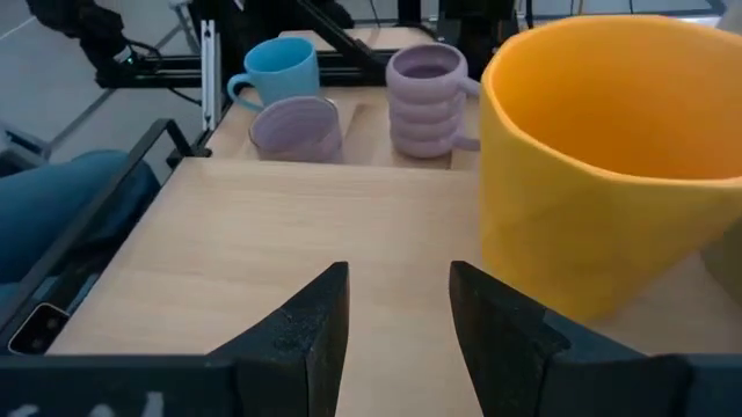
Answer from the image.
[request] If the image were mirrored left-to-right, which side would the lavender coffee mug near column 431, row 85 be on relative to the handle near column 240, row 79, left or right?
(A) right
(B) left
[reply] B
[request] Is the claim 'the handle is not on the right side of the photo' correct?
(A) yes
(B) no
[reply] A
